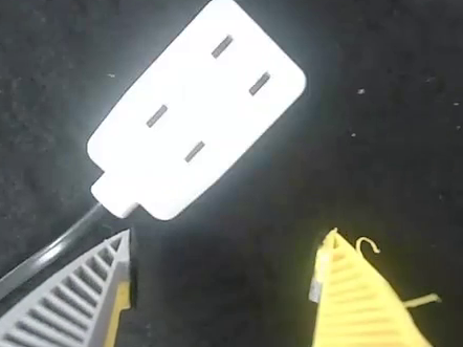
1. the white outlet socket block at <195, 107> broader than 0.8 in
yes
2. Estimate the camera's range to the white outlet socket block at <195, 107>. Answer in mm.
119 mm
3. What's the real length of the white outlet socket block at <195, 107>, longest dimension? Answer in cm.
5.9 cm
